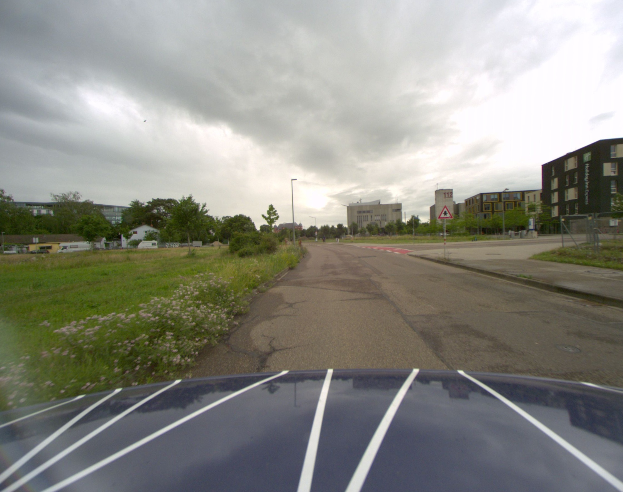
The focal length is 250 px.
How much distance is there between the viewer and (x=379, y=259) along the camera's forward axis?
1850cm

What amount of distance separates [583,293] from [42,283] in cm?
1824

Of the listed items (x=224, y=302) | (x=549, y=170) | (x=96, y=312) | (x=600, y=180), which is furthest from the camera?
(x=549, y=170)

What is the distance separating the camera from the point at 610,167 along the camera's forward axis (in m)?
39.3

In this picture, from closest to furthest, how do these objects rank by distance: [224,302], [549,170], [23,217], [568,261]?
[224,302] < [568,261] < [549,170] < [23,217]

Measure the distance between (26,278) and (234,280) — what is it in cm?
1258

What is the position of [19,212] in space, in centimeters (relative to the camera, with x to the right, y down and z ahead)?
(-8274, -960, 7922)

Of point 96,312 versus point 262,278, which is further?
point 262,278

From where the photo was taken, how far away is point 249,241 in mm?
23389

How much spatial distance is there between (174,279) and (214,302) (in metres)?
6.21

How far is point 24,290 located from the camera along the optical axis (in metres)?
9.58

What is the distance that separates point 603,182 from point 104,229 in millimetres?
80537

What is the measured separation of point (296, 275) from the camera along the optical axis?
11781 millimetres

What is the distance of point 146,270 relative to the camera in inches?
554

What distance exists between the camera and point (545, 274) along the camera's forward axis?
8.34m

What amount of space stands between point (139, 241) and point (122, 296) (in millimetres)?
82082

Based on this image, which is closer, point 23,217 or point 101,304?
point 101,304

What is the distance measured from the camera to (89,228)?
37426 millimetres

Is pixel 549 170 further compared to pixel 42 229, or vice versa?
pixel 42 229

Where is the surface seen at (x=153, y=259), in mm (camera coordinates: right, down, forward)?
(-13720, 1143, 23404)

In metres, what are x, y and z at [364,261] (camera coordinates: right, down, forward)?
(3.77, 1.10, 17.38)

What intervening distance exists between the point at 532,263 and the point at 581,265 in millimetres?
1833

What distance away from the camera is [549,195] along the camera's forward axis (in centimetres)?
5277
